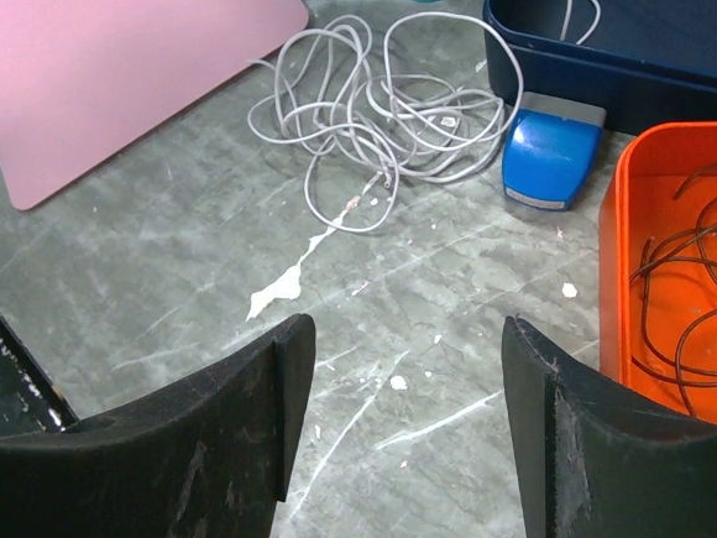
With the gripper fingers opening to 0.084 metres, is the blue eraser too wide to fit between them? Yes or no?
No.
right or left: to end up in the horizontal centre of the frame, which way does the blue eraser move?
Left.
